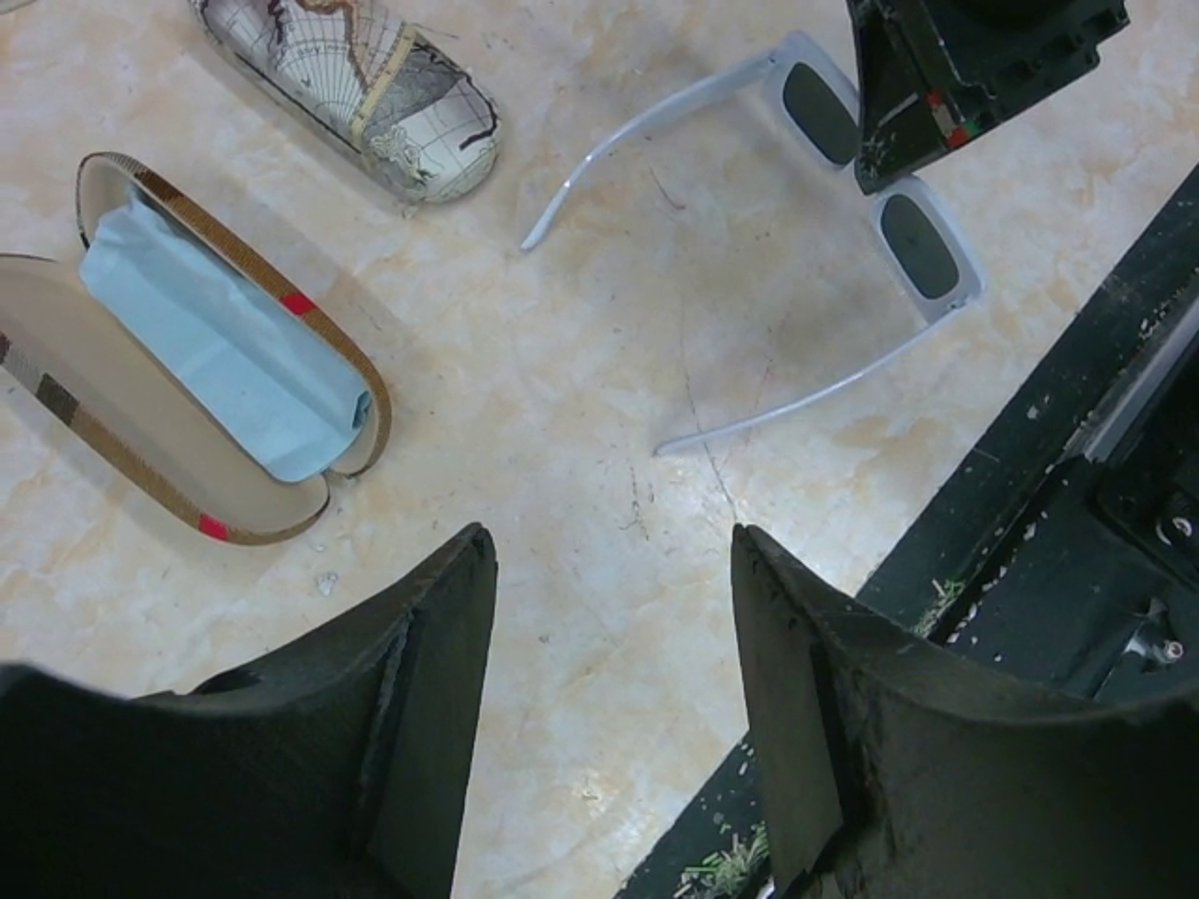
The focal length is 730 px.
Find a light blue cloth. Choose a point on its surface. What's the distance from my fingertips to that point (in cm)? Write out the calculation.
Where the fingertips would meet: pixel (613, 545), depth: about 14.9 cm
Light blue cloth: pixel (251, 364), depth: about 29.5 cm
Ahead = object depth - fingertip depth = 29.5 - 14.9 = 14.6 cm
Right of the fingertips: about -14.6 cm
Down from the fingertips: about -5.4 cm
Straight-line distance = sqrt(ahead^2 + right^2 + down^2) = sqrt(14.6^2 + (-14.6)^2 + (-5.4)^2) = 21.3 cm
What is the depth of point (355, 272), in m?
0.324
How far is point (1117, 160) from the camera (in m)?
0.390
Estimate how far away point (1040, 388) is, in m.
0.361
